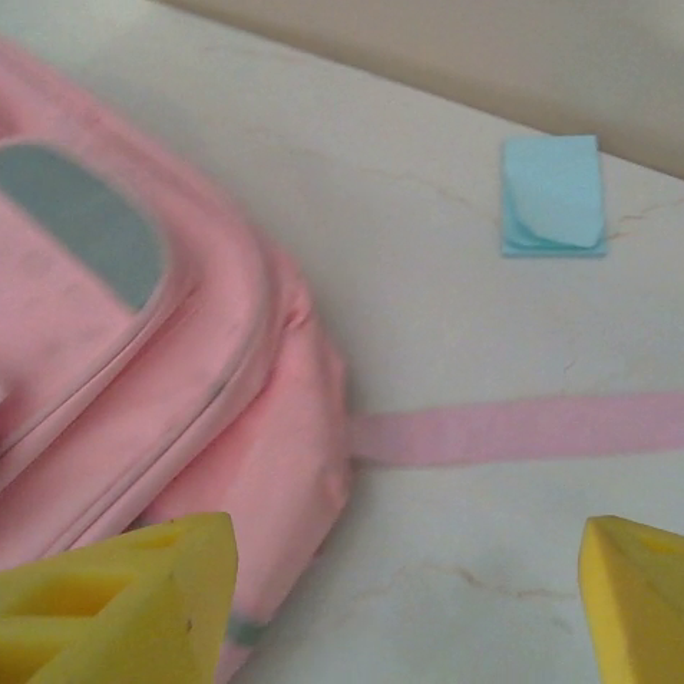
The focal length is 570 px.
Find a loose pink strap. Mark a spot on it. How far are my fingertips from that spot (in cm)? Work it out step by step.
Where the fingertips would meet: pixel (408, 541), depth ≈ 9.4 cm
Loose pink strap: pixel (575, 426), depth ≈ 25.4 cm
Forward = object depth - fingertip depth = 25.4 - 9.4 = 16.0 cm
Right of the fingertips ≈ 7.8 cm
Down from the fingertips ≈ 0.6 cm
Straight-line distance = sqrt(forward^2 + right^2 + down^2) = sqrt(16.0^2 + 7.8^2 + 0.6^2) = 17.8 cm
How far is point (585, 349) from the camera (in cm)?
26.8
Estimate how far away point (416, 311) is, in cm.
28.8
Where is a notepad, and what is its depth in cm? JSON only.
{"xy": [554, 197], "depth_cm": 29.6}
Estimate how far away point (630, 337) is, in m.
0.27
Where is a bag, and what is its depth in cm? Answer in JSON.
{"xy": [116, 340], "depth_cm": 20.9}
